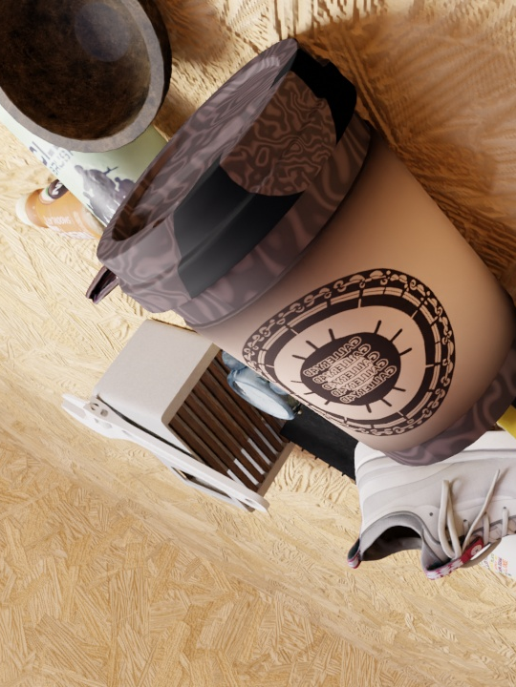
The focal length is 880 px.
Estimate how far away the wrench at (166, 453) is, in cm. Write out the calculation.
Edges: (62, 395), (263, 511)
Actual size across the view ≈ 26.6 cm
Size in pixels = √((263 − 62)² + (511 − 395)²) = 232 px
Distance from the camera = focal length × actual size ÷ size in pixels = 880 × 26.6 ÷ 232 = 100.9 cm
